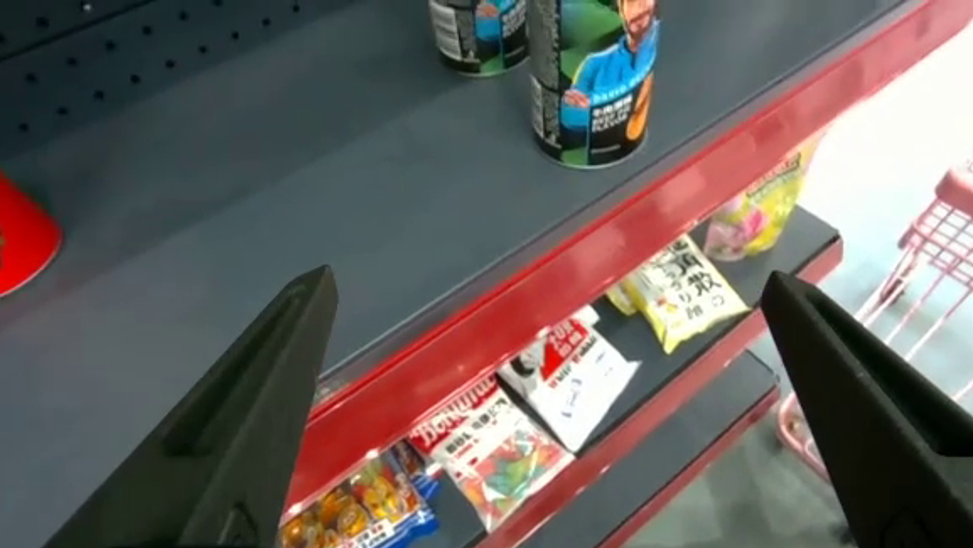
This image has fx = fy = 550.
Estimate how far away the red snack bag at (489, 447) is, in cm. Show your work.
Actual span ≈ 11.0 cm
Edges: (452, 480), (526, 415)
Span in the image = √((526 − 452)² + (480 − 415)²) = 98 px
Distance from the camera = focal length × actual span / span in the image = 550 × 11.0 / 98 = 61.7 cm
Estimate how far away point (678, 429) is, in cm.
106.6
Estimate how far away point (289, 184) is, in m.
0.333
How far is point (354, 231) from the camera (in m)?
0.304
